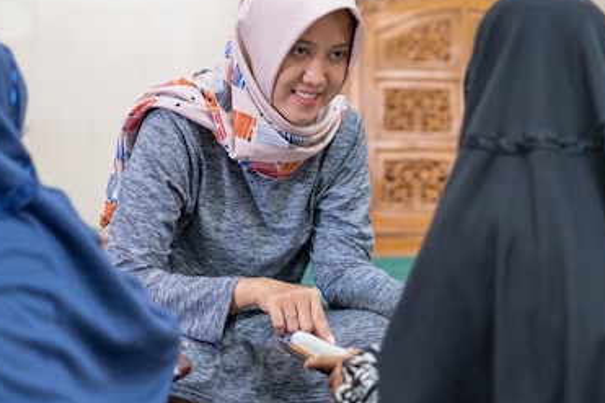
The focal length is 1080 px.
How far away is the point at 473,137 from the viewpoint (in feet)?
3.58

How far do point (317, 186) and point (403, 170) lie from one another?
287 cm

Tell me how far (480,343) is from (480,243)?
0.11m

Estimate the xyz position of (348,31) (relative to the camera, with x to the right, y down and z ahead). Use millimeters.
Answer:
(79, -292, 1847)

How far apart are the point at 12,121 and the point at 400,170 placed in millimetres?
3740

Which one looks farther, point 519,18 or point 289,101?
point 289,101

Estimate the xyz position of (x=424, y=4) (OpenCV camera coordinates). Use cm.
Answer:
(54, -87, 470)

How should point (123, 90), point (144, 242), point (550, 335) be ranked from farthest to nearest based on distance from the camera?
point (123, 90), point (144, 242), point (550, 335)

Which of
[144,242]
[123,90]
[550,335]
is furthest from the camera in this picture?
[123,90]

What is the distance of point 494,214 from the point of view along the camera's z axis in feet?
3.45

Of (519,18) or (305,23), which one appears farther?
(305,23)

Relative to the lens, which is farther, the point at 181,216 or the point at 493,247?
the point at 181,216

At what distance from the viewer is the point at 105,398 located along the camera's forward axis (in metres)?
1.08

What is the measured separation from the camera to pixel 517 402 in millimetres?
1048

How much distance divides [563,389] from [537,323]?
0.07m

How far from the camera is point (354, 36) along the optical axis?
1877 millimetres

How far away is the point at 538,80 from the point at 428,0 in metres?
3.73

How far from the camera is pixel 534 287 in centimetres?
104

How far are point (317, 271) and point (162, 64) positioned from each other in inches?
146

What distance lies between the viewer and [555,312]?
1032 millimetres

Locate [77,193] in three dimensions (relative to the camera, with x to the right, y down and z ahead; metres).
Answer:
(-1.12, -0.04, 5.40)

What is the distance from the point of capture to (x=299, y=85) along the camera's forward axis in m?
1.81

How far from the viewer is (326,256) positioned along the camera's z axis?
189 cm
